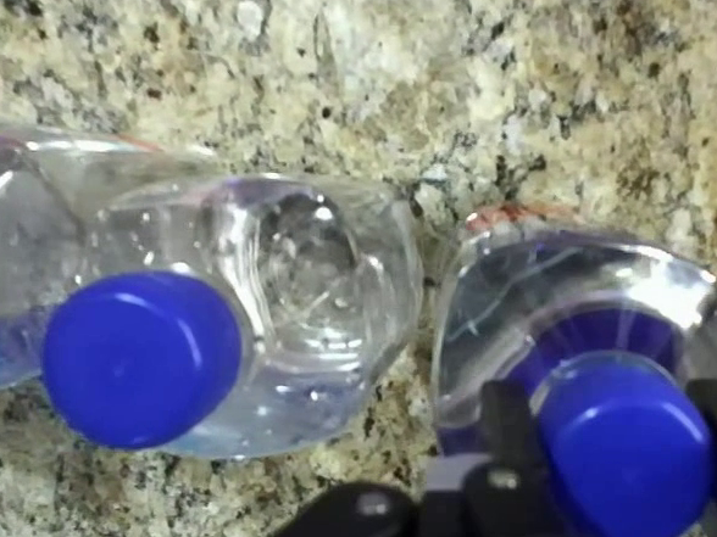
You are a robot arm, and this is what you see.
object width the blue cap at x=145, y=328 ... 3 cm.
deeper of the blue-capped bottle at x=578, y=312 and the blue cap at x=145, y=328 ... The blue-capped bottle.
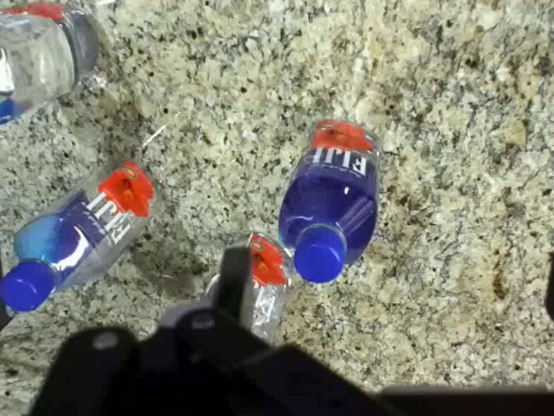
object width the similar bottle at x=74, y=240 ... 7 cm.
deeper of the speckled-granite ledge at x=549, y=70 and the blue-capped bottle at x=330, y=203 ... The speckled-granite ledge.
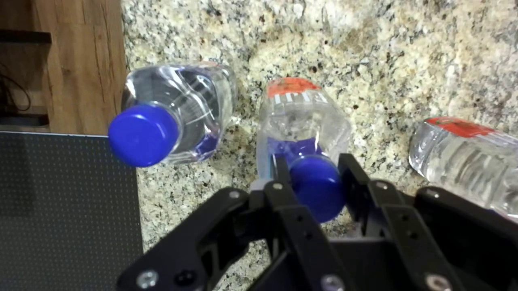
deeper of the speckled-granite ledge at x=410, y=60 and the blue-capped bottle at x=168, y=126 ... The speckled-granite ledge.
